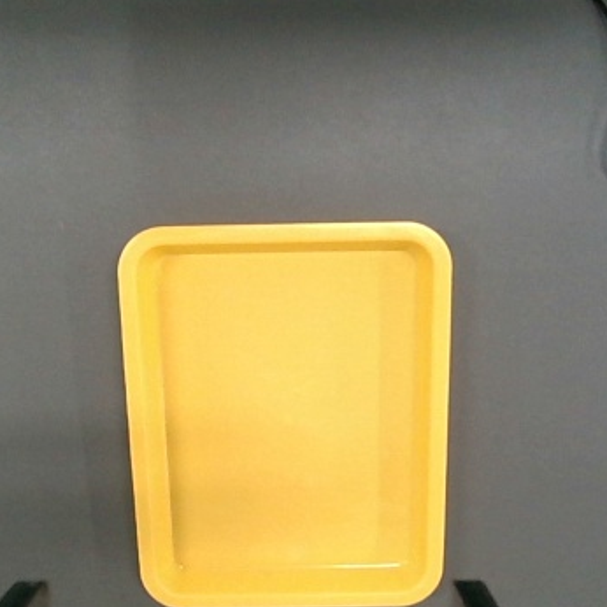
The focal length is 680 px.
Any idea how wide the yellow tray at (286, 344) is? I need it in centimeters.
around 26.4 centimeters
